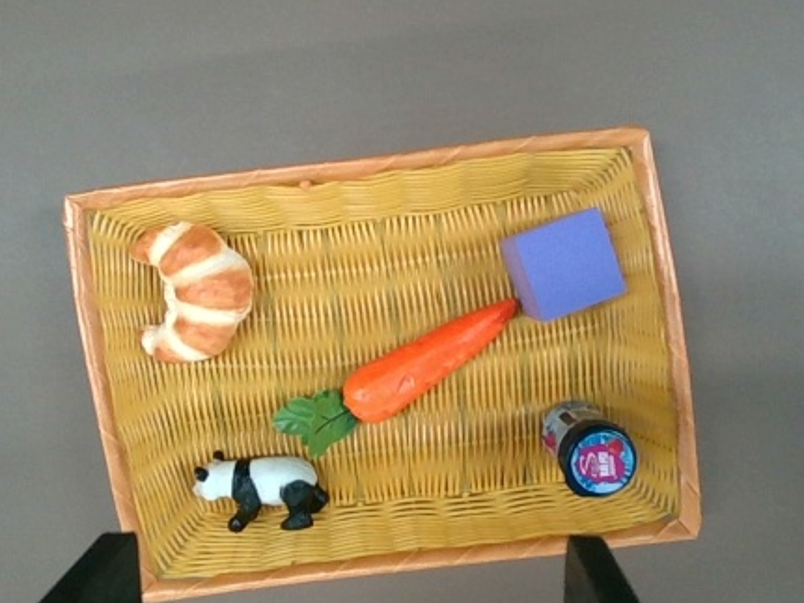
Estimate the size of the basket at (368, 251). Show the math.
True size ≈ 40.1 cm
Edge pixels: (94, 399), (681, 329)
Size in the image = sqrt((681 - 94)^2 + (399 - 329)^2) = 591 px
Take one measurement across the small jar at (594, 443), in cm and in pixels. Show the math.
True size ≈ 4.4 cm
Edge pixels: (560, 463), (620, 430)
Size in the image = sqrt((620 - 560)^2 + (463 - 430)^2) = 68 px
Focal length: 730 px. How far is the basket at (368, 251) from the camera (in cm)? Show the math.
Depth = focal length * true size / size in the image = 730 * 40.1 / 591 = 49.5 cm
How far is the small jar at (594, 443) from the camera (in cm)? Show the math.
Depth = focal length * true size / size in the image = 730 * 4.4 / 68 = 47.2 cm
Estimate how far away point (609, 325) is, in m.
0.53
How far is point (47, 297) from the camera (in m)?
0.55
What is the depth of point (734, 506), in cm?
56.1
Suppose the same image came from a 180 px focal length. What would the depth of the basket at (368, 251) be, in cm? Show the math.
Depth = focal length * true size / size in the image = 180 * 40.1 / 591 = 12.2 cm
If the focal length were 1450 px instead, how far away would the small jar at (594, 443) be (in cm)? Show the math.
Depth = focal length * true size / size in the image = 1450 * 4.4 / 68 = 93.8 cm
